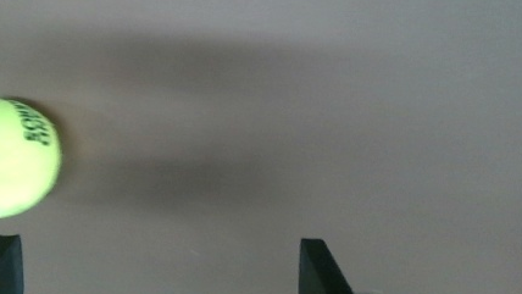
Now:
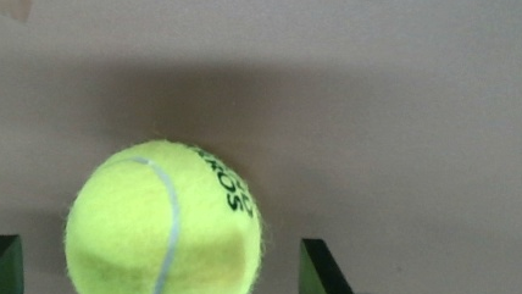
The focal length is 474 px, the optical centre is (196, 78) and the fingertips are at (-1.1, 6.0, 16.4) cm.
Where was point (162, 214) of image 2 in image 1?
out of view
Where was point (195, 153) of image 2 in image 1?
[13, 106]
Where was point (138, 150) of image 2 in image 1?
out of view
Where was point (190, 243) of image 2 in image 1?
out of view
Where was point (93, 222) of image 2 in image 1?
out of view
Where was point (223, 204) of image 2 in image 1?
[21, 137]
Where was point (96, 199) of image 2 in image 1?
out of view
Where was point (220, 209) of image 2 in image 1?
[18, 140]
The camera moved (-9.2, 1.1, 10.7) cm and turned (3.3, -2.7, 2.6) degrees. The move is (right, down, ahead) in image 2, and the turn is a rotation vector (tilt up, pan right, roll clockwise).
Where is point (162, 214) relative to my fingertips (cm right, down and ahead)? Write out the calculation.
Match in image 1: out of view, so can't triangulate
Estimated depth ~ 15.1 cm
Right of the camera = (x - centre x) * depth / focal length = (162 - 196) * 15.1 / 474 = -1.1 cm
Down from the camera = (y - centre y) * depth / focal length = (214 - 78) * 15.1 / 474 = 4.3 cm
From the fingertips = (right, down, depth) - fingertips = (-1.1, 4.3, 15.1) - (-1.1, 6.0, 16.4) = (0.0, -1.7, -1.3) cm
Between the fingers? maybe
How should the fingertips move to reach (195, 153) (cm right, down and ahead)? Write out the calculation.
Match in image 1: (13, 106)
Lens distortion: small
Corrected for the turn = (13, 106) rotated by (-3.3, 2.7, -2.6) degrees = (39, 141)
Shift in x = 39 - 195 = -156 px
Pixels from centre = 39 - 196 = -157 px
Depth = (focal length * move right - pixels from centre * move ahead) / shift = (474 * (-9.2) - (-157) * 10.7) / (-156) = (-4360.8 - (-1679.9)) / (-156) = -2680.9 / (-156) = 17.2 cm
Right of the camera = (x - centre x) * depth / focal length = (195 - 196) * 17.2 / 474 = 0.0 cm
Down from the camera = (y - centre y) * depth / focal length = (153 - 78) * 17.2 / 474 = 2.7 cm
From the fingertips = (right, down, depth) - fingertips = (0.0, 2.7, 17.2) - (-1.1, 6.0, 16.4) = (1.1, -3.3, 0.8) cm
Between the fingers? no
